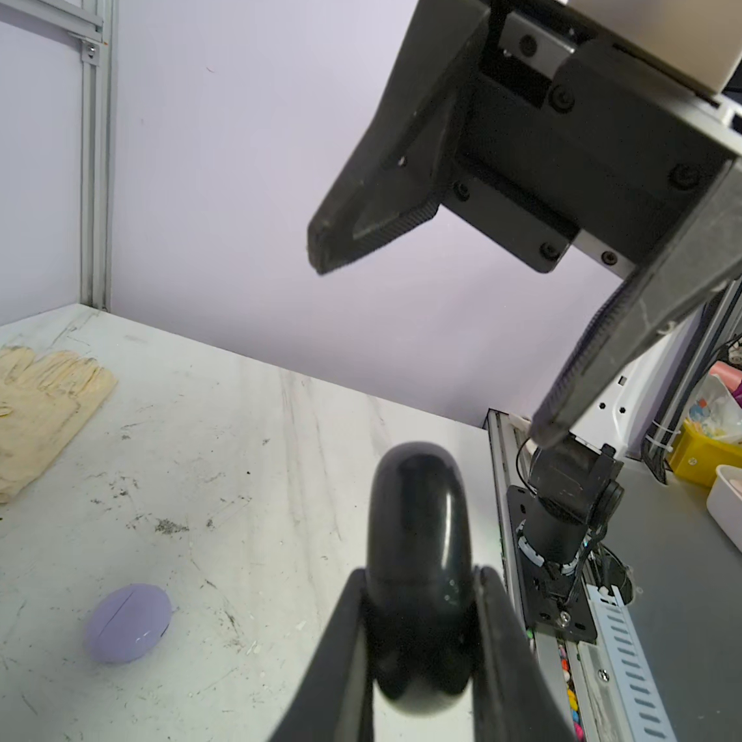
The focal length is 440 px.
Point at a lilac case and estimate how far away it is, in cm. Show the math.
Location: (129, 623)
Edges: (99, 604), (157, 643)
Span in the image = √((157 − 99)² + (643 − 604)²) = 70 px
Physical span ≈ 4.7 cm
Distance from the camera = focal length × physical span ÷ span in the image = 440 × 4.7 ÷ 70 = 29.5 cm
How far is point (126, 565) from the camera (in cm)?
35.8
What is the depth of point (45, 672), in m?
0.281
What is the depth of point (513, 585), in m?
0.456
